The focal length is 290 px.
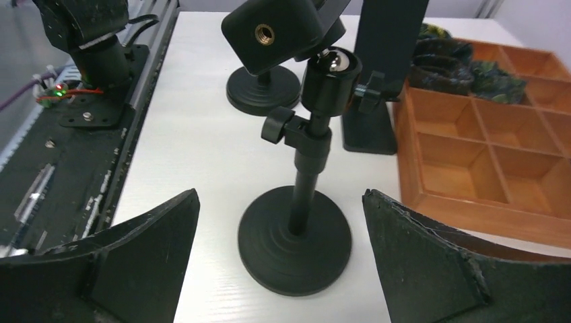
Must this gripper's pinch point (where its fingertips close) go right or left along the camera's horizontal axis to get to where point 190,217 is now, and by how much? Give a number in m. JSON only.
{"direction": "left", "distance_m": 0.042}

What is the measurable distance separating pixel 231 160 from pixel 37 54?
15.30 inches

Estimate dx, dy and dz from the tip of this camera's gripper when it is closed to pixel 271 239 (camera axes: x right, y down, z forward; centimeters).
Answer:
(-1.1, 5.6, 12.3)

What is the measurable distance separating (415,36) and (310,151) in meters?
0.251

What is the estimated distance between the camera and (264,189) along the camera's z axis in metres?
0.328

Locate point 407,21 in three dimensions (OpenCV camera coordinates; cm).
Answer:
(13.9, -16.0, 32.8)

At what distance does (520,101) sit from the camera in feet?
1.277

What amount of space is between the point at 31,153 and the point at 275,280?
31.8 centimetres

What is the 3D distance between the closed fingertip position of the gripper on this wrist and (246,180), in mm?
191

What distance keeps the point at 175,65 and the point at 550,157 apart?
0.522 meters

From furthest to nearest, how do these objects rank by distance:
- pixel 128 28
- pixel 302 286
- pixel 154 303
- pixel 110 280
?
pixel 128 28 → pixel 302 286 → pixel 154 303 → pixel 110 280

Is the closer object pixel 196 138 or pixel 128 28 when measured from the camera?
pixel 196 138

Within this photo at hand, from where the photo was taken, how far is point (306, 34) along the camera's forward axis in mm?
101

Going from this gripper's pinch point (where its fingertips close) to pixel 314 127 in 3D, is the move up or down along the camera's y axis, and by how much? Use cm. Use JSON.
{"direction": "up", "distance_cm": 3.7}

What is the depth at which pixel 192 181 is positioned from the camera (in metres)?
0.330

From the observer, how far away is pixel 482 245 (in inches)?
3.03

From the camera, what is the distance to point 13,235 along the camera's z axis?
273 mm

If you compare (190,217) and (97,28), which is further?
(97,28)

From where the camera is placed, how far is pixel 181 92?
430 mm

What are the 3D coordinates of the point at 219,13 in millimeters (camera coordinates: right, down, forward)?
(-133, -306, 595)

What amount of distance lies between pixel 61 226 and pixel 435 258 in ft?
1.096

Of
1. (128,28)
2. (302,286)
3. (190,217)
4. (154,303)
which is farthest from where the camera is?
(128,28)

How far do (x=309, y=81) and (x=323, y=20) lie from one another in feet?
0.135

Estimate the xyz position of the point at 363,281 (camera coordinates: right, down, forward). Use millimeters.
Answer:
(74, 111, 269)

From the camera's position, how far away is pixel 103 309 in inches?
2.78

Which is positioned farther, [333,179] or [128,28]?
[128,28]

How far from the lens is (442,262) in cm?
7.6
